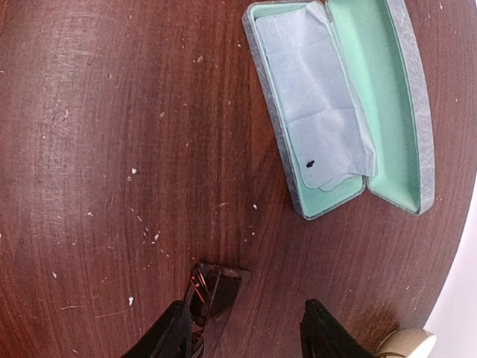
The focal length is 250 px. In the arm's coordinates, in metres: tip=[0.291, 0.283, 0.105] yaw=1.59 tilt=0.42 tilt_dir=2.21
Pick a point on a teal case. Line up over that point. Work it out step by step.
Teal case: at (373, 31)
Spot straight below the gripper: (201, 232)
Error right in the image ≈ 0.093 m
Error up in the image ≈ 0.133 m
Image right, in the arm's axes = (cos(yaw), sin(yaw)) = (cos(1.59), sin(1.59)) = (-0.019, 1.000)
Image up, in the arm's axes = (-sin(yaw), cos(yaw)) = (-1.000, -0.019)
Move = error right × image right + error up × image up = 0.093 × (-0.019, 1.000) + 0.133 × (-1.000, -0.019) = (-0.135, 0.090) m
Target = tip + move = (0.291, 0.283) + (-0.135, 0.090) = (0.156, 0.373) m
Distance to move = √((-0.135)² + 0.090²) = 0.162 m
Lined up before moving (within 0.02 m)? 0.162 ≥ 0.02, so no
